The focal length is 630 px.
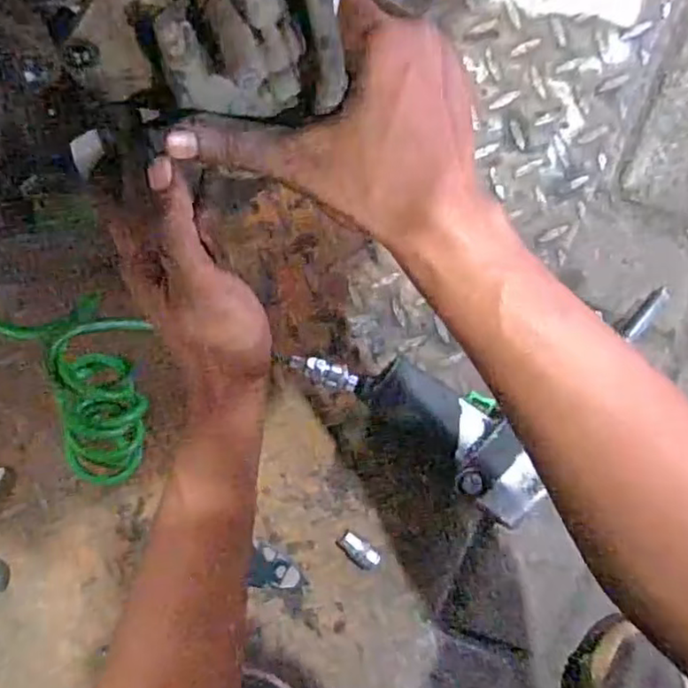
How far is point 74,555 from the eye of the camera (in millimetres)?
558

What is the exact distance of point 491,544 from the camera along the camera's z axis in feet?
1.96

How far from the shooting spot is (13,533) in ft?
1.79

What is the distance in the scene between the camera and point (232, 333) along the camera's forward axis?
0.30 metres

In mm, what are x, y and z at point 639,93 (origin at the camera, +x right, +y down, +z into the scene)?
(252, -212, 599)

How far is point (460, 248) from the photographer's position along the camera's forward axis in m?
0.31

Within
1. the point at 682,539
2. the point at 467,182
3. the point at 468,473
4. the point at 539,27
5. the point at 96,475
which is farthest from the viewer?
the point at 539,27

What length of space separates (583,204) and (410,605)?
0.40 m

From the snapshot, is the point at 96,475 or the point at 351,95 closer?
the point at 351,95

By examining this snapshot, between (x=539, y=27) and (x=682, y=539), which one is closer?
(x=682, y=539)

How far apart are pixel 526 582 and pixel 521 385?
0.36m

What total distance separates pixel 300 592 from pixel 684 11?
615mm

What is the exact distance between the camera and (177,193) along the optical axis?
0.29 m

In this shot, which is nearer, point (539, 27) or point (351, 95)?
point (351, 95)

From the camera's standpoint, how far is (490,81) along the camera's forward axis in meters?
0.59

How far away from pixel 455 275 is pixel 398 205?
0.140 ft

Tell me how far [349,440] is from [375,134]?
33.4 centimetres

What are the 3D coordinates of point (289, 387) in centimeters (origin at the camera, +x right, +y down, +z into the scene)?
(-5.1, 4.2, 57.4)

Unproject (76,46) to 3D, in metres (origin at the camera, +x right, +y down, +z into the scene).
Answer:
(-0.118, -0.129, 0.283)

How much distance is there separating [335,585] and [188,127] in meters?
0.44

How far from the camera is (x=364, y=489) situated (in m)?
0.58

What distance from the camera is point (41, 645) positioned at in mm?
550

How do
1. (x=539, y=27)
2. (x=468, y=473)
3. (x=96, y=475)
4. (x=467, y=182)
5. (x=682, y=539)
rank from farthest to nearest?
1. (x=539, y=27)
2. (x=468, y=473)
3. (x=96, y=475)
4. (x=467, y=182)
5. (x=682, y=539)
